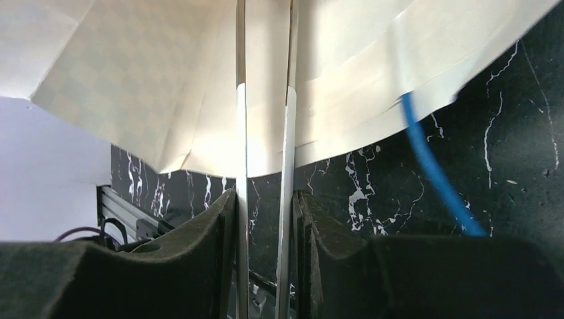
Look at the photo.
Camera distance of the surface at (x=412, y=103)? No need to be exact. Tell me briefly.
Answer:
About 181 mm from the camera.
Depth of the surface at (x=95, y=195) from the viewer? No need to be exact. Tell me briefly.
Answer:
The depth is 675 mm.
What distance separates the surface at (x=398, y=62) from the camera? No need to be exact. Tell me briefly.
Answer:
Approximately 186 mm.
